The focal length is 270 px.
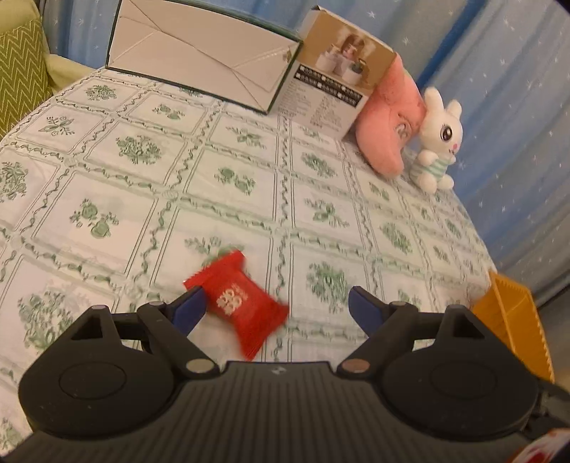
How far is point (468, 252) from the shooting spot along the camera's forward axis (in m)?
0.393

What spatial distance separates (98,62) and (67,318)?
1.000 m

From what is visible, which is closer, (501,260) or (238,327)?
(238,327)

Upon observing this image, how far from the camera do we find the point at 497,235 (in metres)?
0.784

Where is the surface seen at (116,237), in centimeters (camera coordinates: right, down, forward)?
(-11.5, 0.9, 16.4)

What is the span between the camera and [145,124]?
9.74 inches

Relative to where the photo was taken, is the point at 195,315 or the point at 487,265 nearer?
the point at 195,315

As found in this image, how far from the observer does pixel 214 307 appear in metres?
0.154

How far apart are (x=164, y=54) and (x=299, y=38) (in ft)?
0.626

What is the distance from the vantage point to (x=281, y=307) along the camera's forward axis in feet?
0.541

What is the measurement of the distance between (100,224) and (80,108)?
0.561 ft

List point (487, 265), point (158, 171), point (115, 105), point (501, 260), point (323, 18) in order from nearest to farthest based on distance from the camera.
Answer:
1. point (158, 171)
2. point (115, 105)
3. point (323, 18)
4. point (487, 265)
5. point (501, 260)

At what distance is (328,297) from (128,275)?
0.506 feet

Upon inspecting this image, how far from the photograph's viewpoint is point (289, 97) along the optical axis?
0.370 meters

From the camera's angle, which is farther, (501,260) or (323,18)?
(501,260)

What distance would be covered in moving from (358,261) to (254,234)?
0.354ft

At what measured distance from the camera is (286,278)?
207 mm

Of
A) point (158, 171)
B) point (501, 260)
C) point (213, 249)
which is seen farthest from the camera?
point (501, 260)

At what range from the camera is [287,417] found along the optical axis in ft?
0.145

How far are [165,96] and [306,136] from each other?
0.681 ft

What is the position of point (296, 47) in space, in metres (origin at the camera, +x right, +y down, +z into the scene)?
(0.025, -0.234, 0.295)

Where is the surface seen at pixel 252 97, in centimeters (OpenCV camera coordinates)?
(-3.7, -18.2, 34.6)

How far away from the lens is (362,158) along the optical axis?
0.414 m
